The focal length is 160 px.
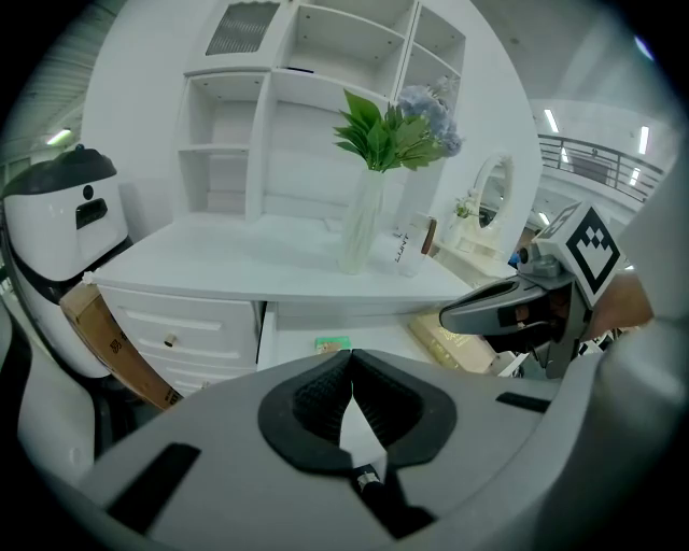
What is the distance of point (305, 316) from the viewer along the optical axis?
1.246 feet

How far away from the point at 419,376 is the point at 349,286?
243 mm

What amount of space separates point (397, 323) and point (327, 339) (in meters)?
0.22

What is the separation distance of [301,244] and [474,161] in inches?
49.28

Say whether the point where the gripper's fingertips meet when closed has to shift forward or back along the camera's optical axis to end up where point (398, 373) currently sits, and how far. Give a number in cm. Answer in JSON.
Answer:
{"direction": "back", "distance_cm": 3.9}

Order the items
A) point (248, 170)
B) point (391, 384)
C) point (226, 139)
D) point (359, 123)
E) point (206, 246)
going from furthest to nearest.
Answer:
point (226, 139) → point (248, 170) → point (206, 246) → point (359, 123) → point (391, 384)

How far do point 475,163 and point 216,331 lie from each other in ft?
5.01

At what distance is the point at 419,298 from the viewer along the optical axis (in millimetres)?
338

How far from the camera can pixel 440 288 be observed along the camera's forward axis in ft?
1.29

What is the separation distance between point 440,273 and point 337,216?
0.55 m

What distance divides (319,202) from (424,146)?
1.973 feet

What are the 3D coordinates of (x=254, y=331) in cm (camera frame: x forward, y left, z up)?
(27.7, 17.4, -11.4)

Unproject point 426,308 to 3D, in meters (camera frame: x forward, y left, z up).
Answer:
(0.490, -0.264, -0.116)

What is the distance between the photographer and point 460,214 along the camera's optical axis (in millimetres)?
888

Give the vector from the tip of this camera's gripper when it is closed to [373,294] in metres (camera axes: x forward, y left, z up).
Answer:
(0.193, -0.044, 0.012)

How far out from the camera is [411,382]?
0.06 m

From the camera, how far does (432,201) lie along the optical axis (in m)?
0.63

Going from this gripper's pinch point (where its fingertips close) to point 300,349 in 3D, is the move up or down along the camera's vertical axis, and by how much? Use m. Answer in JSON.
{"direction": "down", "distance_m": 0.101}

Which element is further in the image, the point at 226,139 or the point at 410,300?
the point at 226,139

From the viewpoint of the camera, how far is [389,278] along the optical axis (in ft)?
1.23

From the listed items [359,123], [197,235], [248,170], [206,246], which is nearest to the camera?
[359,123]

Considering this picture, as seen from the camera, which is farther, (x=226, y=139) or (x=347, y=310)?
(x=226, y=139)

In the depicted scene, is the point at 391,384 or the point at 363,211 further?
the point at 363,211

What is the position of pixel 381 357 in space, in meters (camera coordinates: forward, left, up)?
(0.092, -0.022, -0.052)

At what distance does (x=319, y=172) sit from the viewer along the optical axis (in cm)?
66.7

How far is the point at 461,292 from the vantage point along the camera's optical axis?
1.340 feet

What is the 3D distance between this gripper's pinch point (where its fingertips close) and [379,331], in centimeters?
30.7
